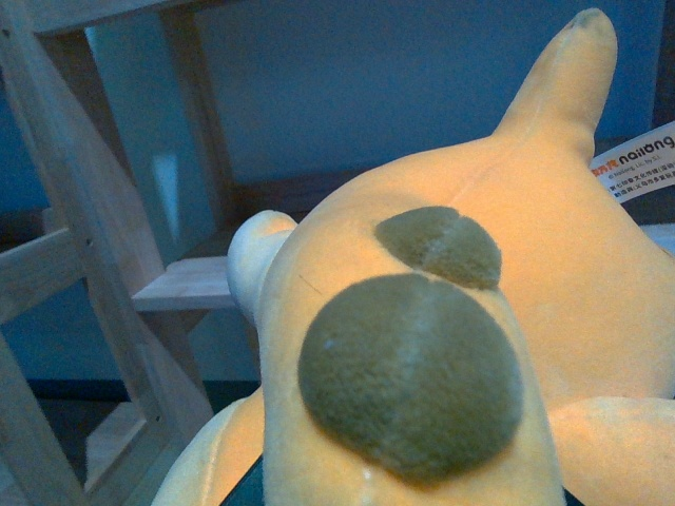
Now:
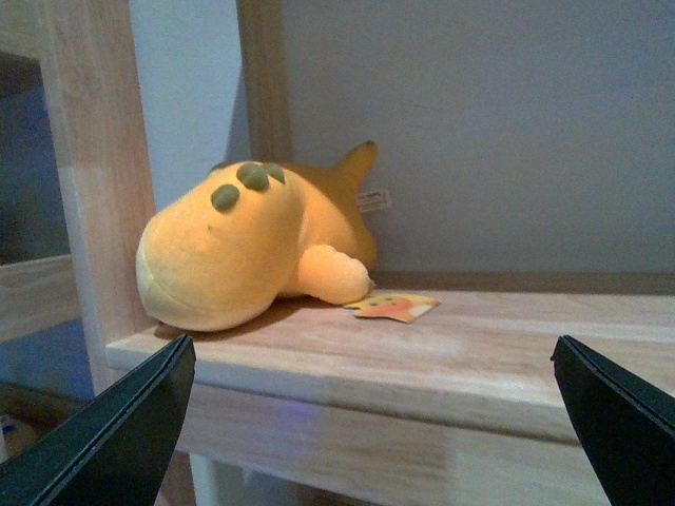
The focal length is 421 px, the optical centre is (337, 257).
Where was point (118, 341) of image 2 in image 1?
out of view
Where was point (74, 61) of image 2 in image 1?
out of view
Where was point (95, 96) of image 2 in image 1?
out of view
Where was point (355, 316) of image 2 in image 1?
out of view
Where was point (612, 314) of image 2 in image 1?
out of view
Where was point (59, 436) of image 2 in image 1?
on the gripper
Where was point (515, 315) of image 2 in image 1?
out of view
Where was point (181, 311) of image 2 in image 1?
out of view
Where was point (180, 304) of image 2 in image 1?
out of view
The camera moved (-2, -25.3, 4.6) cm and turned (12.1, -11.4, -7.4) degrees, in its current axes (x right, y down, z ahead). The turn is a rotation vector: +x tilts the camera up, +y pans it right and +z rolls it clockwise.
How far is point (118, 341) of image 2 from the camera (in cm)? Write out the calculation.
Same point in image 1: out of view, so can't triangulate
Estimated depth ≈ 31.1 cm
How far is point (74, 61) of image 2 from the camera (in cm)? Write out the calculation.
Same point in image 1: out of view, so can't triangulate
Estimated depth ≈ 28.4 cm
